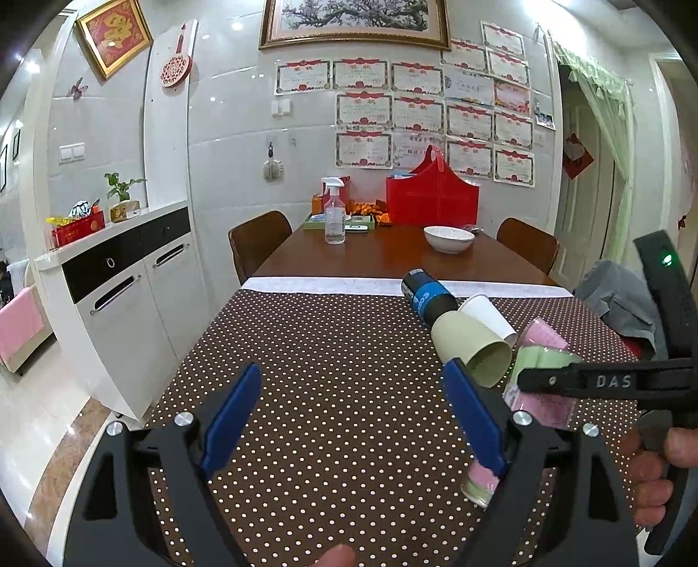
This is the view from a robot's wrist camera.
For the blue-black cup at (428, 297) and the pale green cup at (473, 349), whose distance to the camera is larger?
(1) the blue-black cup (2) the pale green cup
1
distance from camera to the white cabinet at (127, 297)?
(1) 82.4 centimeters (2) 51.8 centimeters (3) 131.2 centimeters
1
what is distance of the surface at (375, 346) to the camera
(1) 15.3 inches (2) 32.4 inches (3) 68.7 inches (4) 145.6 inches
1
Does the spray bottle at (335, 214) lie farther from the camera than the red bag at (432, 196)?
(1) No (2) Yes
1
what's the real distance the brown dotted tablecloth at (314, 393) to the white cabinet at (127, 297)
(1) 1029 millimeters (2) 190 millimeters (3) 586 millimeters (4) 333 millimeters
1
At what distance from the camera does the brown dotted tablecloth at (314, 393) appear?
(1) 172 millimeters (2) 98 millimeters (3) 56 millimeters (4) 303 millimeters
4
